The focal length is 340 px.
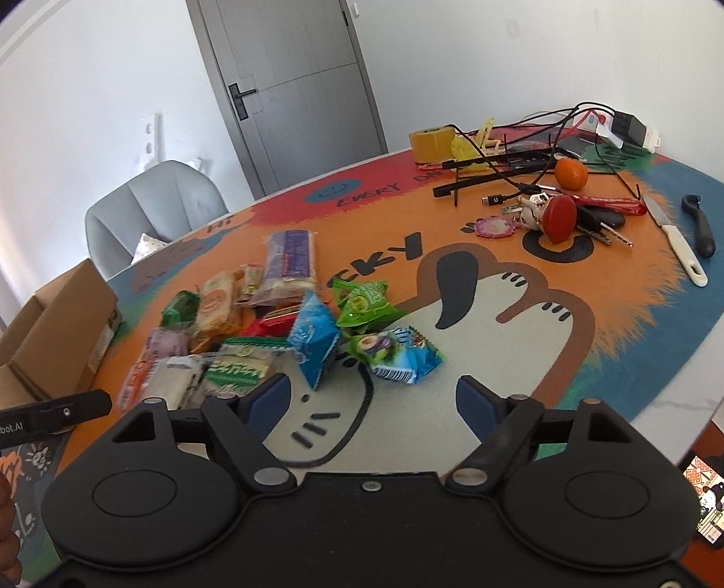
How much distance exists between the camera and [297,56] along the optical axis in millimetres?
1549

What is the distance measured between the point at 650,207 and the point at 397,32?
1372mm

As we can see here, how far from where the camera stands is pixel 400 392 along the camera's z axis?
0.631ft

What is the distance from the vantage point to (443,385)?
18.9 cm

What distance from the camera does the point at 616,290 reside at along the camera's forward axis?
0.204m

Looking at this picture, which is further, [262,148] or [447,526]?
[262,148]

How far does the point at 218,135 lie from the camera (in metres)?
1.657

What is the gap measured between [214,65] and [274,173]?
2.586ft

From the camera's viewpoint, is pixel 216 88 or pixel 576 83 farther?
pixel 216 88

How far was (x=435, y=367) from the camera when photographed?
0.193 metres

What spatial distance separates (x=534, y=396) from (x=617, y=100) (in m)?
0.666

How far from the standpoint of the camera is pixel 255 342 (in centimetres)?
23.2

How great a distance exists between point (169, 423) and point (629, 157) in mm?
641

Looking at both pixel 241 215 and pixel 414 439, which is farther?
pixel 241 215

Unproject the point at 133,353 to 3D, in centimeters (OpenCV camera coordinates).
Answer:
(-26.3, 6.0, 30.4)

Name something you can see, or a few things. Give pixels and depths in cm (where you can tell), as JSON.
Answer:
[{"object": "white-handled knife", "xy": [679, 244]}, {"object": "blue packet", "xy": [315, 339], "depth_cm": 20.8}, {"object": "black peeler", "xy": [700, 226]}, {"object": "green-blue packet", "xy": [398, 353], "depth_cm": 18.5}, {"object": "tape roll", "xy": [432, 143], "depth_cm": 50.0}, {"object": "power strip", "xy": [653, 140]}]

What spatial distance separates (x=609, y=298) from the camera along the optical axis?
20.0cm

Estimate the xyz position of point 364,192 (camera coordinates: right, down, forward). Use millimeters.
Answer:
(-10, -155, 479)
